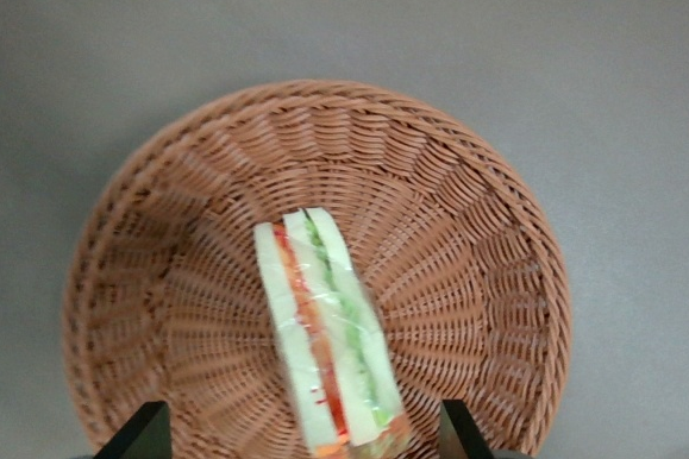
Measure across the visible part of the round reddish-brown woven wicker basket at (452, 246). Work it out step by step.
Physical size ≈ 28.6 cm
Edges: (63, 307), (569, 307)
Size in the image = 569 − 63 = 506 px
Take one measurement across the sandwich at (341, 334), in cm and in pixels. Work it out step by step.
Physical size ≈ 5.1 cm
Edges: (278, 353), (379, 324)
Size in the image = √((379 − 278)² + (353 − 324)²) = 105 px
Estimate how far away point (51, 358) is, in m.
0.32
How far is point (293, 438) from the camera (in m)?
0.31
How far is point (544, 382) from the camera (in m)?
0.27
